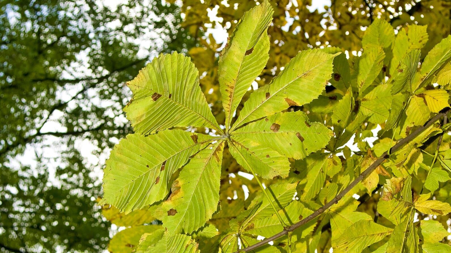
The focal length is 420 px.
the central leaf midrib at (237, 78) width estimate: 0.2 centimetres
max dimension of the green leaflet at (147, 166): 15.0 centimetres
the green leaflet at (147, 166) real width: 8.3 centimetres
